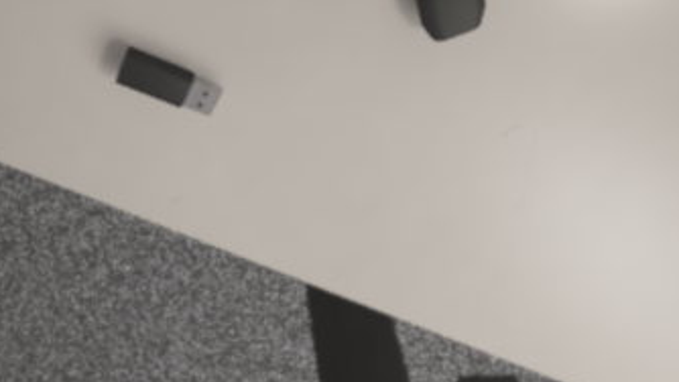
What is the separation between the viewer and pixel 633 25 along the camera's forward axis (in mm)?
237

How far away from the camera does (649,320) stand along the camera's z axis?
355mm

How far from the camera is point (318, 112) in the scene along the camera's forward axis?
0.779ft

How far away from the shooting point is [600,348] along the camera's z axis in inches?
14.48

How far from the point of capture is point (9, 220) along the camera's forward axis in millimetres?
1015

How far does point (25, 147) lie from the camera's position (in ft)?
0.733

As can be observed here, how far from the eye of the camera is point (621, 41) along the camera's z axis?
0.788ft

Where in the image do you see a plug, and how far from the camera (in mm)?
(167, 82), 209 mm
